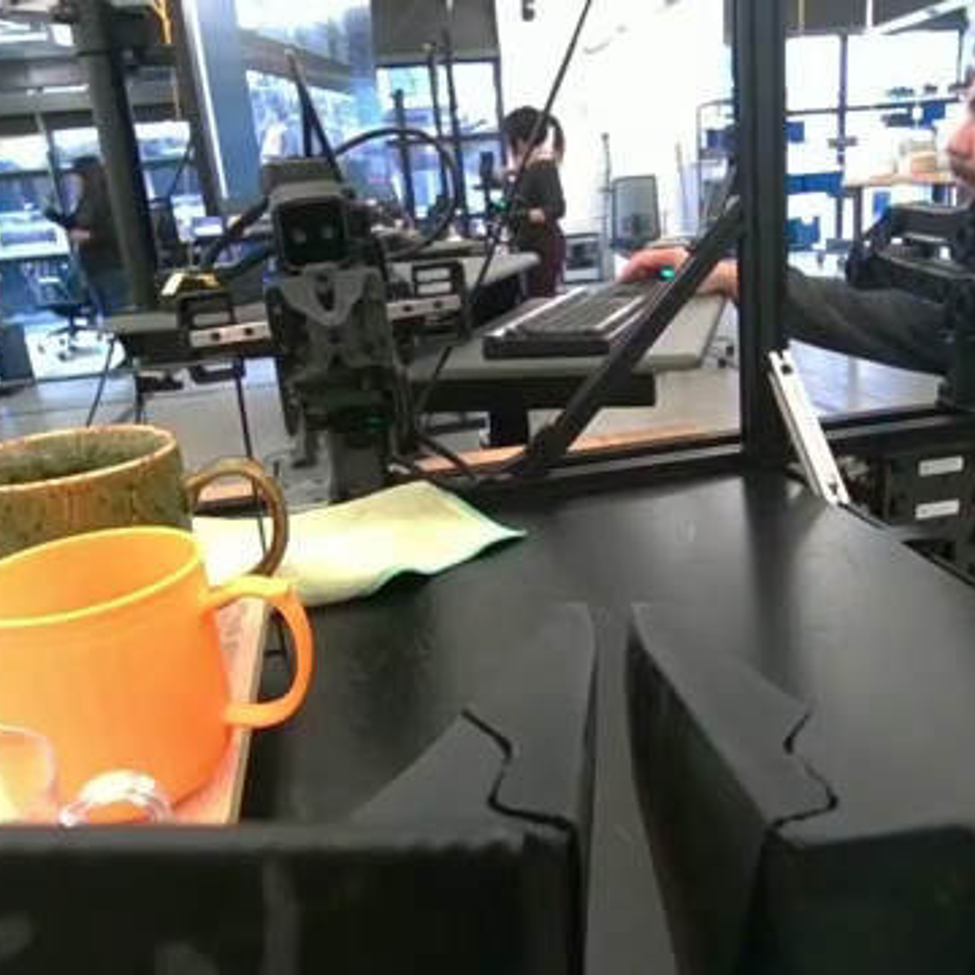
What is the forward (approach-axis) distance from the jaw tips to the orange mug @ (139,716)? 15.5 centimetres
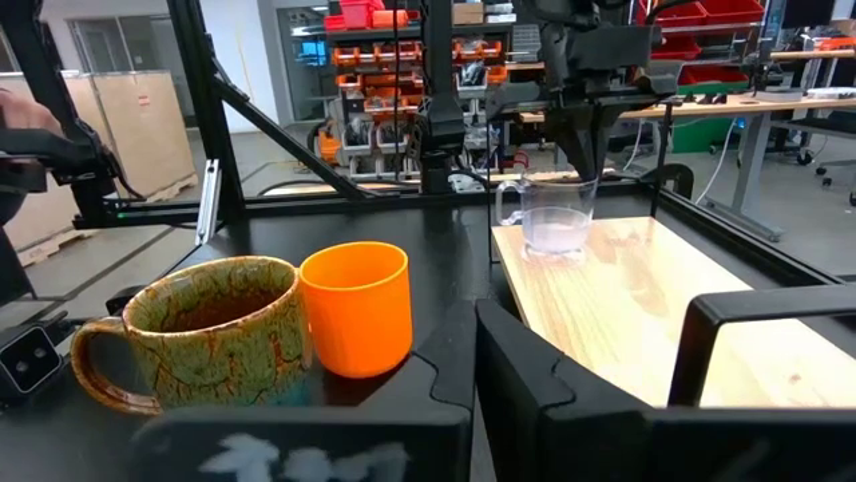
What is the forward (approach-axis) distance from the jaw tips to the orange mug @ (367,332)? 18.9 centimetres
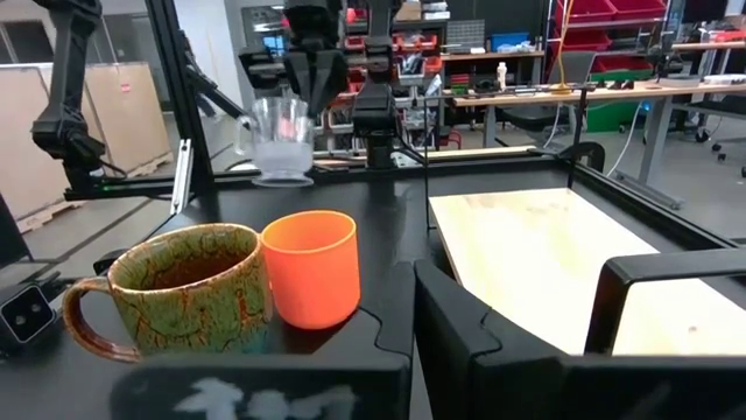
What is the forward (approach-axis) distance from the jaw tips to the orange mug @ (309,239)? 25.1 centimetres
